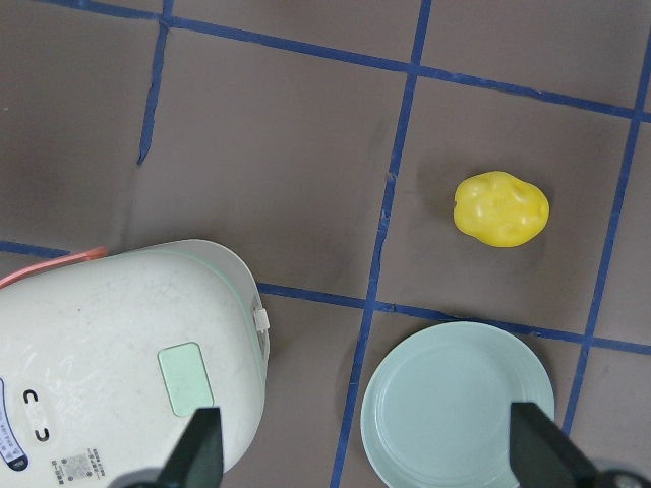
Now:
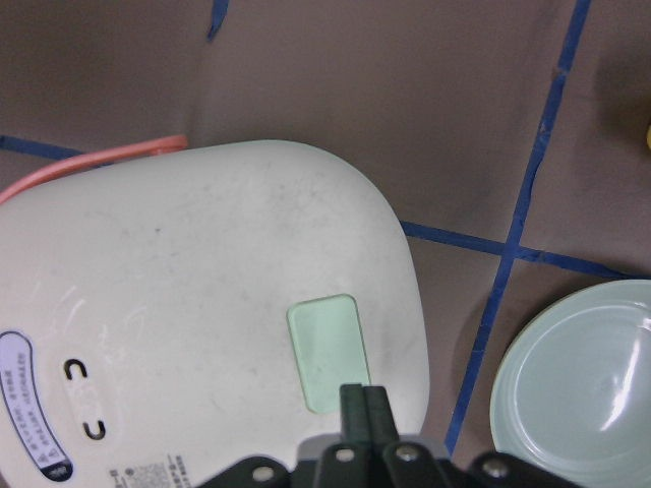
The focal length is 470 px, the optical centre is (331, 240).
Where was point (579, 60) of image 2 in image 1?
[403, 167]
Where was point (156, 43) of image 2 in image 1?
[100, 169]
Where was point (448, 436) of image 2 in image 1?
[337, 454]
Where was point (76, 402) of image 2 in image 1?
[31, 417]
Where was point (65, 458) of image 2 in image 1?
[23, 454]
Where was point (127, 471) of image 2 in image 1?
[62, 460]
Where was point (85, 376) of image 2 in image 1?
[36, 400]
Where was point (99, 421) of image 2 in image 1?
[44, 428]
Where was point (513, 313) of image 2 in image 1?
[377, 352]
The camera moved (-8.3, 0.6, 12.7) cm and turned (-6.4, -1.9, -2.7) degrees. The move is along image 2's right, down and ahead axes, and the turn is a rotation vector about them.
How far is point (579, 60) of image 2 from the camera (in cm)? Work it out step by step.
In image 1: (403, 167)
Lens distortion: small
Corrected for the turn = (403, 167) rotated by (6.4, 1.9, 2.7) degrees = (426, 115)
Parallax in x = 426 - 579 = -153 px
Pixels from centre = 426 - 331 = 95 px
Depth = (focal length · move right - pixels from centre · move ahead) / parallax = (470 · (-8.3) - 95 · 12.7) / (-153) = (-3901 - 1206.5) / (-153) = -5107.5 / (-153) = 33.4 cm
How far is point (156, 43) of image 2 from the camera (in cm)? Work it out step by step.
In image 1: (100, 169)
Lens distortion: small
Corrected for the turn = (100, 169) rotated by (6.4, 1.9, 2.7) degrees = (119, 105)
Parallax in y = 105 - 43 = 62 px
Pixels from centre = 105 - 240 = -135 px
Depth = (focal length · move down - pixels from centre · move ahead) / parallax = (470 · 0.6 - (-135) · 12.7) / 62 = (282 - (-1714.5)) / 62 = 1996.5 / 62 = 32.2 cm
